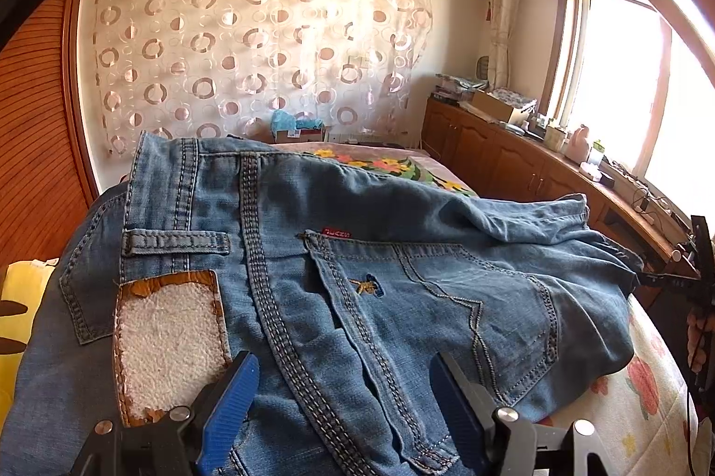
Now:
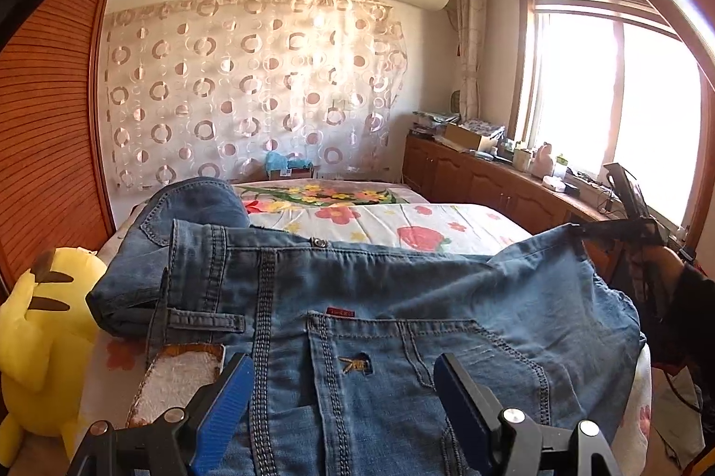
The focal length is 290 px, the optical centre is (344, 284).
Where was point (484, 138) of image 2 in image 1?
[515, 111]
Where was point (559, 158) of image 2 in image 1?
[596, 144]
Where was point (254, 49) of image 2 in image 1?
[260, 1]
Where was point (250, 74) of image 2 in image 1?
[255, 27]
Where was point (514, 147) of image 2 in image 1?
[547, 124]
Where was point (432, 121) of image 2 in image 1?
[458, 85]
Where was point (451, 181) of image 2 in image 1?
[477, 152]
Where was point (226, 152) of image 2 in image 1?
[228, 111]
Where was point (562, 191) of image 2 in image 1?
[598, 181]
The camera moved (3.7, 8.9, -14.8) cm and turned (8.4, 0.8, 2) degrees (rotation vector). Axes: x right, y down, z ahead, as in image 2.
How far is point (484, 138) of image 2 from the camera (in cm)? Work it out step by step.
In image 1: (515, 111)
Lens distortion: too large to triangulate
Depth ≈ 148.3 cm
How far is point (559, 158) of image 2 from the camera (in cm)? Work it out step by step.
In image 1: (596, 144)
Lens distortion: too large to triangulate
Depth ≈ 118.9 cm
